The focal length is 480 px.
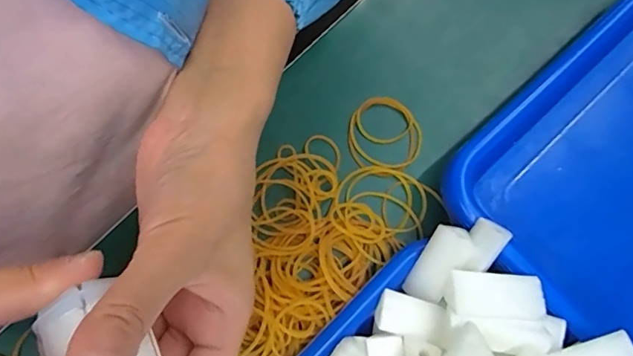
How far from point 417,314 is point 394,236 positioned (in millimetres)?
55

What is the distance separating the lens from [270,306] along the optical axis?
10.43 inches

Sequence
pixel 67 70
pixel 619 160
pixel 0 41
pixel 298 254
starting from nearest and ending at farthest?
pixel 0 41, pixel 67 70, pixel 298 254, pixel 619 160

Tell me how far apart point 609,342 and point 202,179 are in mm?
199

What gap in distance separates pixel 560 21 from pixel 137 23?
300mm

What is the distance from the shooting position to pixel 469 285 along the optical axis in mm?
244

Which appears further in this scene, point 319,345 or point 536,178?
point 536,178

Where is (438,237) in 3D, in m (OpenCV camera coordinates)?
(0.064, 0.030, 0.257)

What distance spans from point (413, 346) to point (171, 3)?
197 millimetres

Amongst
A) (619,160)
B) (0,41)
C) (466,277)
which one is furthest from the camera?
(619,160)

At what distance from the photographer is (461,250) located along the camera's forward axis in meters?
0.25

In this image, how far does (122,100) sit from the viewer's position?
220 mm

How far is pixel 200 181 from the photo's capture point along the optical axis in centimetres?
18.5

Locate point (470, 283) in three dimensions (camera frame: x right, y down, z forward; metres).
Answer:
(0.076, 0.051, 0.245)

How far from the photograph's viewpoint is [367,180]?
0.30 meters

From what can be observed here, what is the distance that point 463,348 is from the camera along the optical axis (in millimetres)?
224

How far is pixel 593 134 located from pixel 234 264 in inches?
9.39

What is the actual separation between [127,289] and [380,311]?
0.13 metres

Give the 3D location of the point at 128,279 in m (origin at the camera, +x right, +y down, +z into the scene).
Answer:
(-0.065, 0.035, 0.166)

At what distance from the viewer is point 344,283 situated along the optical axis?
10.61 inches

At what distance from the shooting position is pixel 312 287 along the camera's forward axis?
0.880 feet

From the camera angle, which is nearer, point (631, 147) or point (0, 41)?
point (0, 41)

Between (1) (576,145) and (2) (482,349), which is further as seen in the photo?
(1) (576,145)
